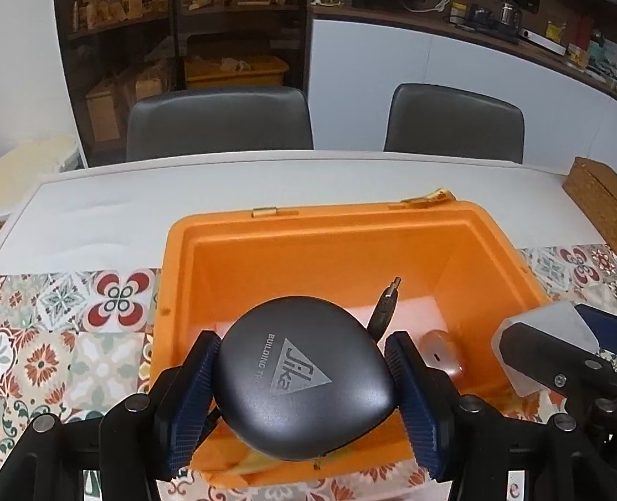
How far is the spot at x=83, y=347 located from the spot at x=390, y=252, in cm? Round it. 36 cm.
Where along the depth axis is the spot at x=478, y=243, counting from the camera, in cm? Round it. 30 cm.
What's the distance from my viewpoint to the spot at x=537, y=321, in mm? 121 mm.
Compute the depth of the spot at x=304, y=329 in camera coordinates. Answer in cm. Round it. 10 cm.
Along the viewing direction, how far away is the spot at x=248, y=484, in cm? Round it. 23 cm.
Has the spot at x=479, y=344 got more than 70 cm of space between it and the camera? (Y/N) N.
